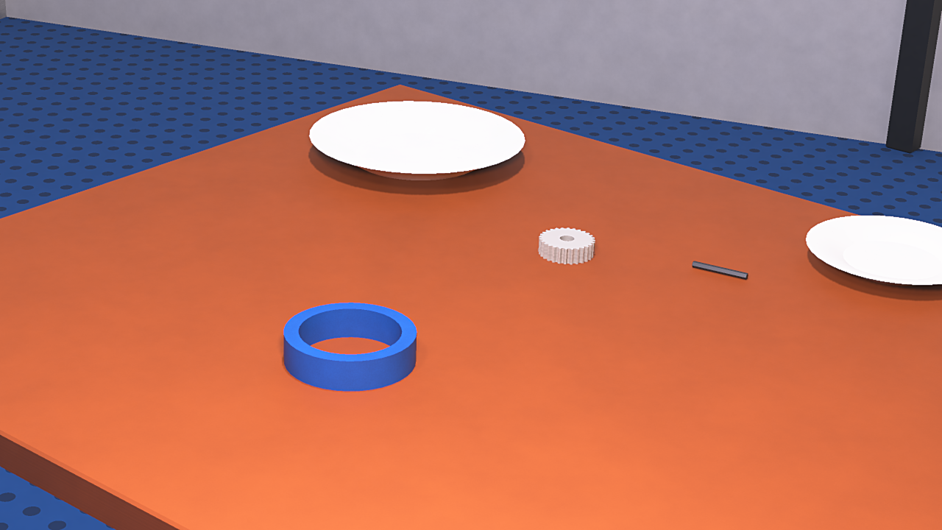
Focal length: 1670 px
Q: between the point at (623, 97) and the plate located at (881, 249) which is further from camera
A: the point at (623, 97)
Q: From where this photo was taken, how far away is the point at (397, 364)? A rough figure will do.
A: 1.2 m
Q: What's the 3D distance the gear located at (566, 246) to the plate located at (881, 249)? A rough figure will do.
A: 0.3 m
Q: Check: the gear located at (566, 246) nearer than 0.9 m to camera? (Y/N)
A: N
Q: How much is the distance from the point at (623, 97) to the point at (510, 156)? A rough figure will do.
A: 2.4 m
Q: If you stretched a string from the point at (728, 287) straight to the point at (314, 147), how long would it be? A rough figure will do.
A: 0.5 m
